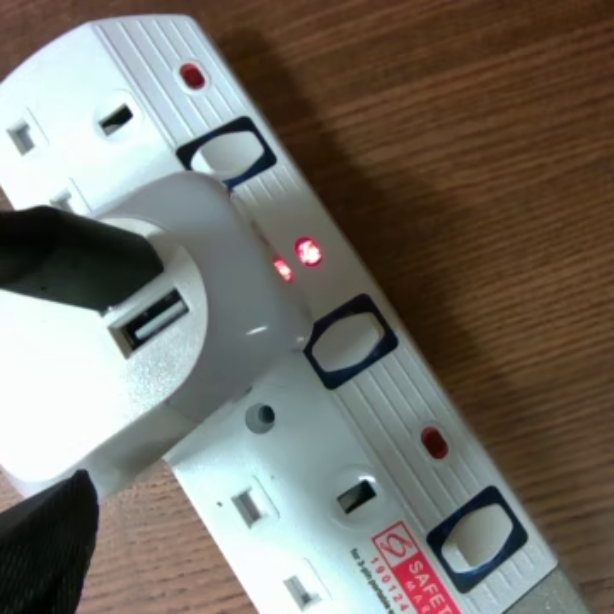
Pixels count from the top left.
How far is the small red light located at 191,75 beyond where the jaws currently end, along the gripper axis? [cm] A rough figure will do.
8 cm forward.

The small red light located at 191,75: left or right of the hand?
Left, no doubt.

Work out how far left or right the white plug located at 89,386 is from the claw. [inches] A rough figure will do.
Around 2 in left.

